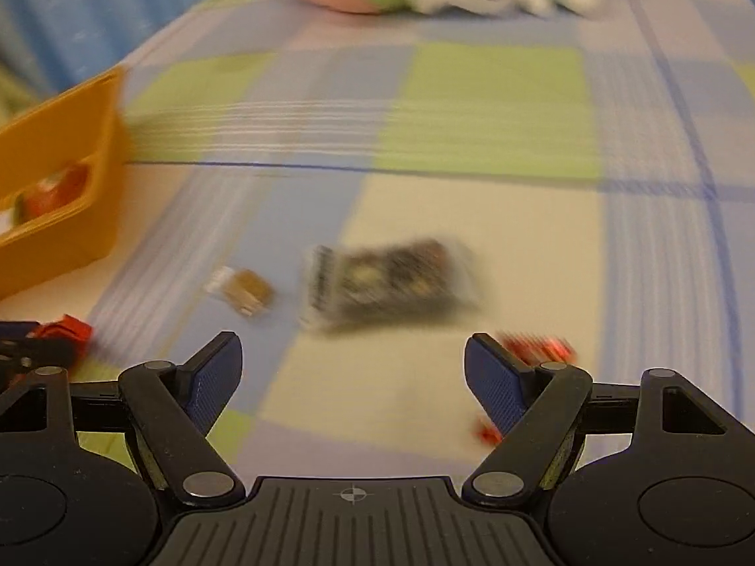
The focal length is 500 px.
**Question:** A sideways reach starts at the small brown candy at pixel (245, 289) and ends at the red wrapped candy at pixel (536, 348). Which image direction is that, right or left?
**Answer:** Right.

**Question:** If we keep only the pixel columns to the left of the small brown candy at pixel (245, 289)'s center, is the red wrapped candy at pixel (536, 348)'s center kept?
**Answer:** No.

